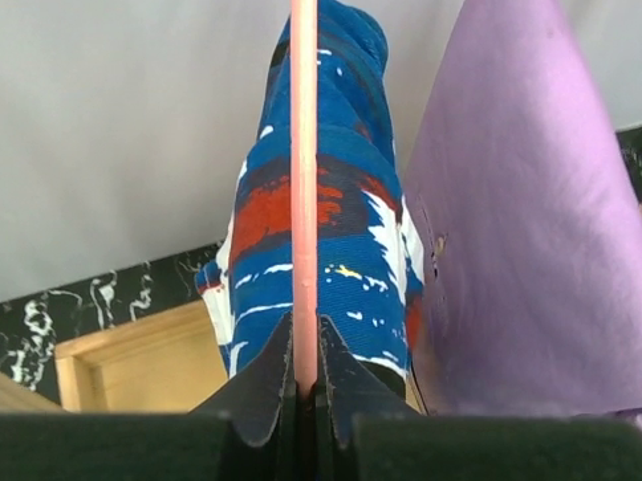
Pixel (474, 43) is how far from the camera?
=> about 12 in
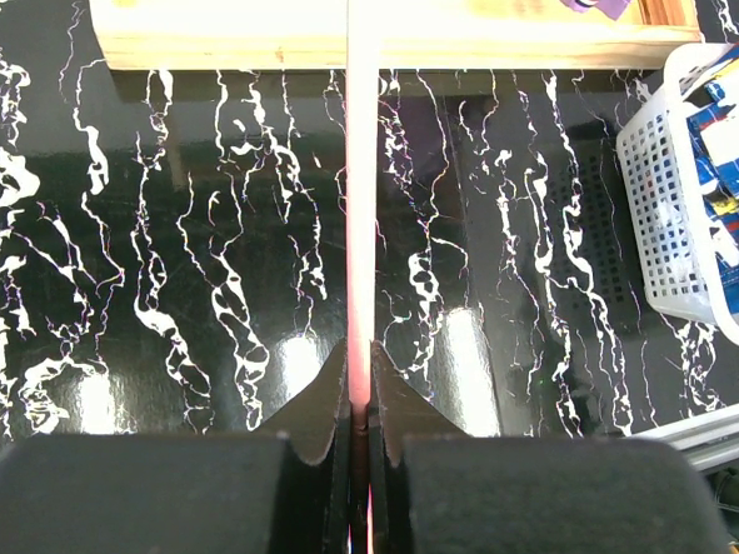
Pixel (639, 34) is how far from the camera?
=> about 19 in
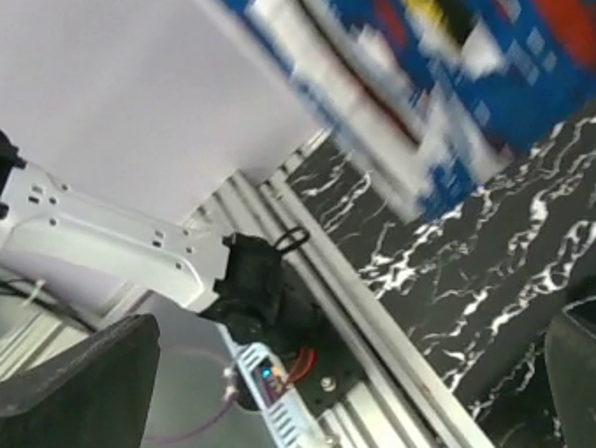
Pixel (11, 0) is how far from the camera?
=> about 30 in
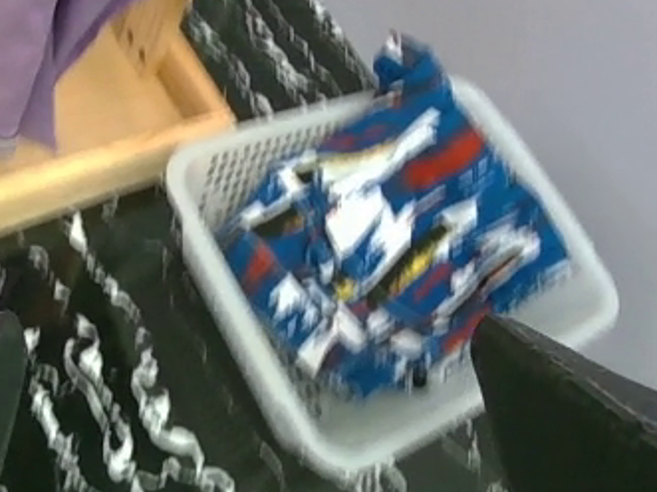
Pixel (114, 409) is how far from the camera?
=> about 22 in
